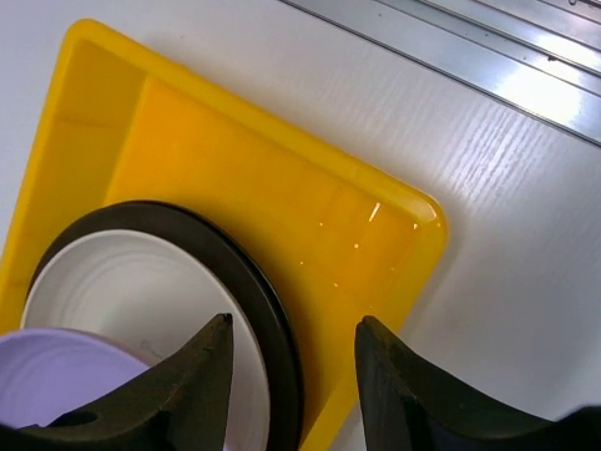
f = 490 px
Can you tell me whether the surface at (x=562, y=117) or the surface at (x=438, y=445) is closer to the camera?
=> The surface at (x=438, y=445)
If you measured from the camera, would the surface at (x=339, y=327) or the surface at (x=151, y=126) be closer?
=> The surface at (x=339, y=327)
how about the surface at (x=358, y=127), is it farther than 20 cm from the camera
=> Yes
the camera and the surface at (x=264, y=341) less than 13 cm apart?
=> No
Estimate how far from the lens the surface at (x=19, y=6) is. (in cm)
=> 38.7 cm
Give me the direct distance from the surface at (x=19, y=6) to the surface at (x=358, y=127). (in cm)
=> 29.4 cm
